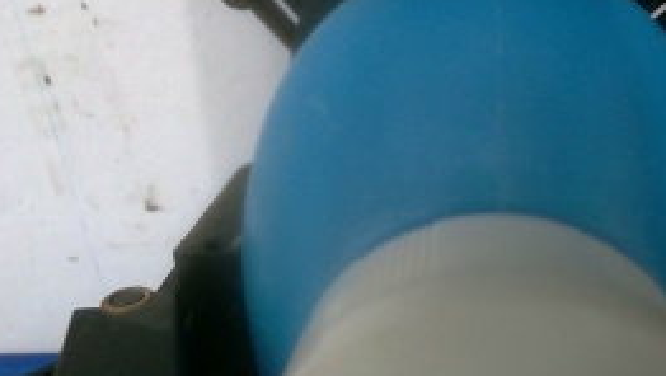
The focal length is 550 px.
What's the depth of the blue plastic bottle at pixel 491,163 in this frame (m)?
0.076 m.

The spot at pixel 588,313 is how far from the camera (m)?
0.055 m.

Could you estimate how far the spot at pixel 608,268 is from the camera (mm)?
63 mm.

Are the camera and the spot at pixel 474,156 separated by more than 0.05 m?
Yes.

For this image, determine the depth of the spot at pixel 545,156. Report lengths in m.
0.075 m.

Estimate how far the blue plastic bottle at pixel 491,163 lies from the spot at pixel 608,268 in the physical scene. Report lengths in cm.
2.1 cm.

